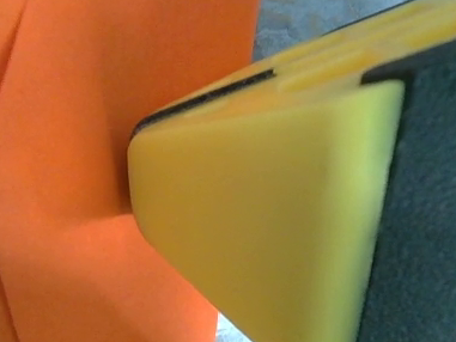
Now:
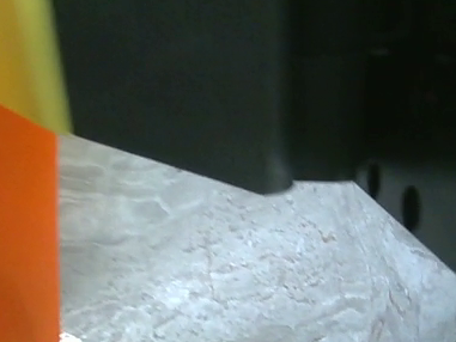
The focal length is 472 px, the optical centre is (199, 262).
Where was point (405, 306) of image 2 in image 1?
out of view
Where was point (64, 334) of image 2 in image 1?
out of view
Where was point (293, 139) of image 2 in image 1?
moved
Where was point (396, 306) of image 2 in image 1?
out of view
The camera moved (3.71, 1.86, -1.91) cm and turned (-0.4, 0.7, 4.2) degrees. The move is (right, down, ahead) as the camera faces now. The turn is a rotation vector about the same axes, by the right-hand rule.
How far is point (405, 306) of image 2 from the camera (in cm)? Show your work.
Same point in image 1: out of view, so can't triangulate
Estimated depth ≈ 29.7 cm
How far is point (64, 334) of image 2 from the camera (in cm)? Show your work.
Same point in image 1: out of view, so can't triangulate
Estimated depth ≈ 12.0 cm
